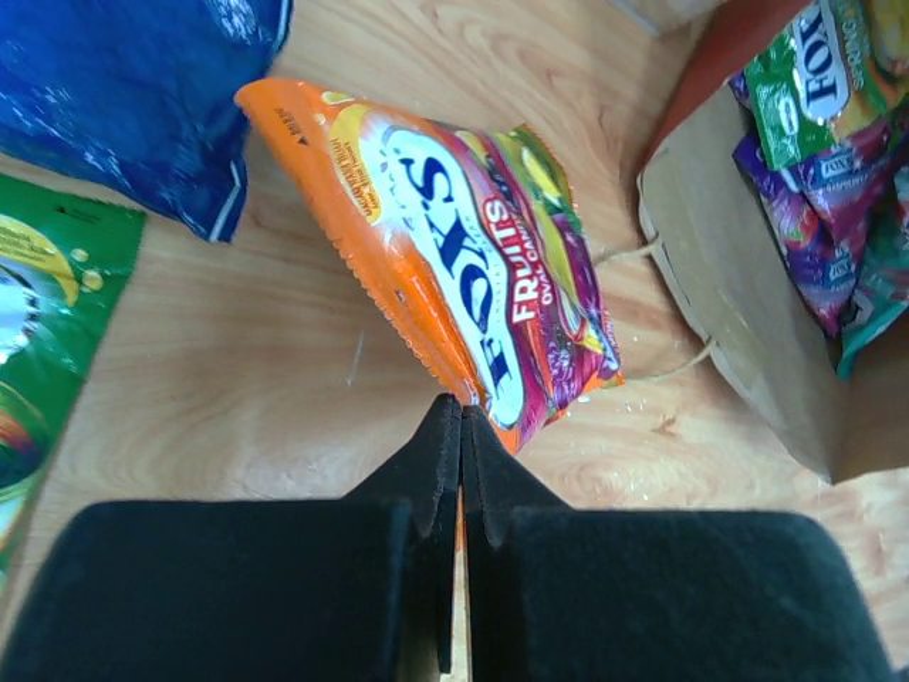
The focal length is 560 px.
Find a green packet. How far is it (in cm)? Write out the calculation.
Pixel: (818, 85)
Edges: (755, 114), (870, 45)
Size in pixels = sqrt((870 - 755)^2 + (114 - 45)^2) = 134 px
Physical size: about 8.5 cm
Depth = focal length * physical size / size in pixels = 560 * 8.5 / 134 = 35.5 cm
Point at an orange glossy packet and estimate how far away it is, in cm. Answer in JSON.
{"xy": [452, 220], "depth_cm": 16.7}
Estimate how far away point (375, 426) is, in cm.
22.7
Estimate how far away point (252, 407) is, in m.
0.199
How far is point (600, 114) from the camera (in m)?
0.308
